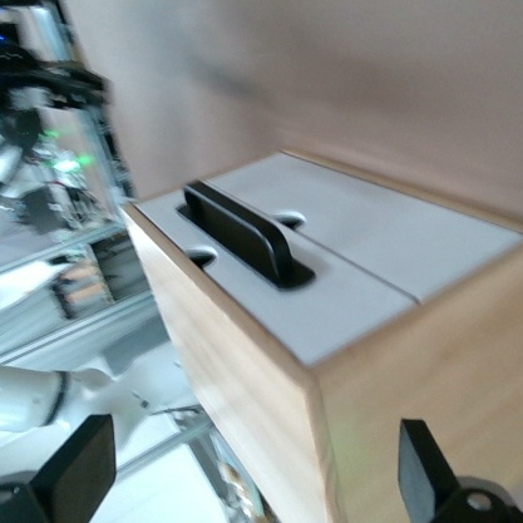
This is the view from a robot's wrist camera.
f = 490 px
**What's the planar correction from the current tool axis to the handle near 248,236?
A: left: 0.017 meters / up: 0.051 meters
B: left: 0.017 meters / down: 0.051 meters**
A

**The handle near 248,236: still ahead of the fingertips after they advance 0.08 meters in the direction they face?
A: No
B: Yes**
B

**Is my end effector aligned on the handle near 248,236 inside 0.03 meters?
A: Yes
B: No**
B

